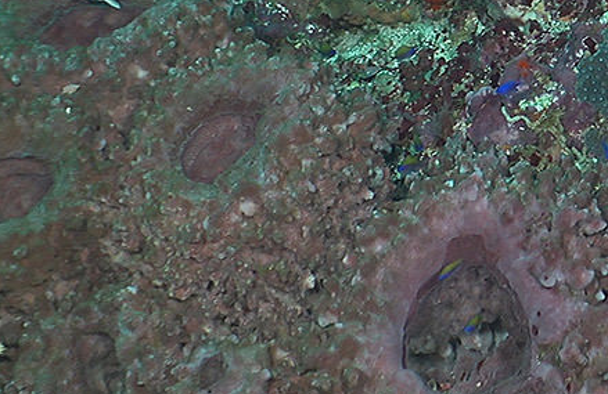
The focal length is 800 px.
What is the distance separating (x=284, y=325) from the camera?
3522 mm

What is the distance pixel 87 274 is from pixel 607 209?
2.40 metres

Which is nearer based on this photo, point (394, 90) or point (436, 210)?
point (436, 210)

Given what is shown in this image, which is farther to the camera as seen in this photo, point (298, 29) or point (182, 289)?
point (298, 29)

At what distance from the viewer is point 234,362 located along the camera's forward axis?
3.40 metres

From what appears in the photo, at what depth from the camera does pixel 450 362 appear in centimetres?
358

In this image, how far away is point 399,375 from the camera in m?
3.19

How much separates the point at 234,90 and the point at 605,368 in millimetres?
2098

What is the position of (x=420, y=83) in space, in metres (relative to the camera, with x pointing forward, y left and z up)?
(4.57, -0.68, 0.66)

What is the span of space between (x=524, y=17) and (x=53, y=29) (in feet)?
8.58

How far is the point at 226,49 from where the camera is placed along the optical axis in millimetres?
3966

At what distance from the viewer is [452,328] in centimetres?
354

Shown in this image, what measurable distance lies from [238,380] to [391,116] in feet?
5.84

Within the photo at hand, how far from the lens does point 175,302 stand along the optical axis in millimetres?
3655

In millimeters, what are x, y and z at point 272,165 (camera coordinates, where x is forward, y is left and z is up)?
(3575, 130, 140)

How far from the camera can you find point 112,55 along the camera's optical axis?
395cm

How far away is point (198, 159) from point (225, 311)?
75 cm

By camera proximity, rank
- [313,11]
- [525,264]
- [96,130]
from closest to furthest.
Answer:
[525,264] < [96,130] < [313,11]

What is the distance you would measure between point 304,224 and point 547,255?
1.08 meters

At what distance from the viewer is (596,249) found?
3.24m

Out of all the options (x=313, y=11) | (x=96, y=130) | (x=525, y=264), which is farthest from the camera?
(x=313, y=11)

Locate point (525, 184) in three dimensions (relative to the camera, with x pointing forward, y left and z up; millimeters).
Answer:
(3409, -974, 55)

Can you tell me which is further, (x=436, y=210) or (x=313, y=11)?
(x=313, y=11)
